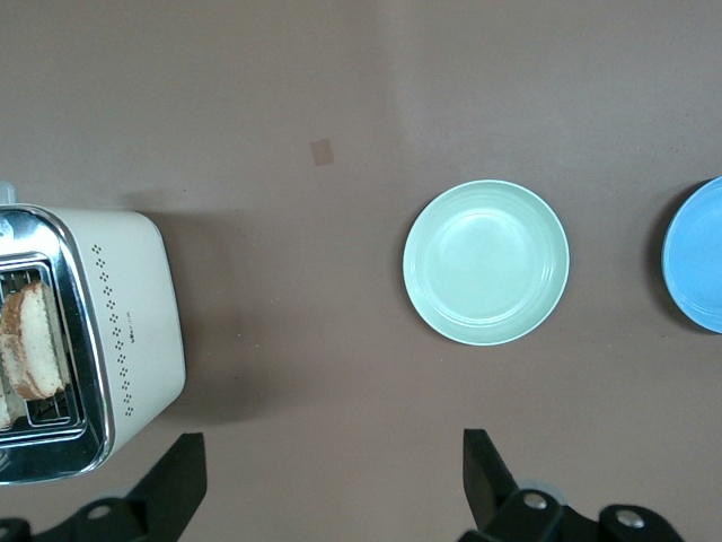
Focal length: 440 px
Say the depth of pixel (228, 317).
0.56 meters
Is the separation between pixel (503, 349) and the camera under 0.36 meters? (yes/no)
no
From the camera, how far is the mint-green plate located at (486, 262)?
0.54 meters
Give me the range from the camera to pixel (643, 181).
0.53 meters
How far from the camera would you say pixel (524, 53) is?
0.51 meters
